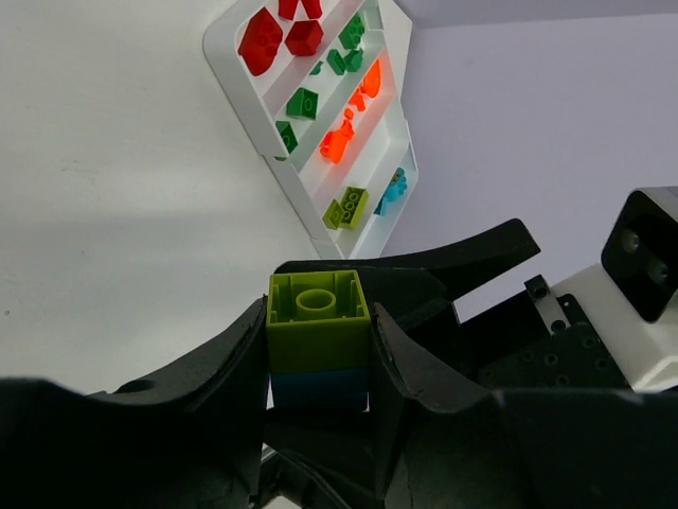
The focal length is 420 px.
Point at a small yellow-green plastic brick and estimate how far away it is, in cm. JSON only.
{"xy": [333, 217], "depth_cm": 58.6}
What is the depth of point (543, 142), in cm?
67.0
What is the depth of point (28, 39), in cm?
26.7
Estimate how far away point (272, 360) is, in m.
0.127
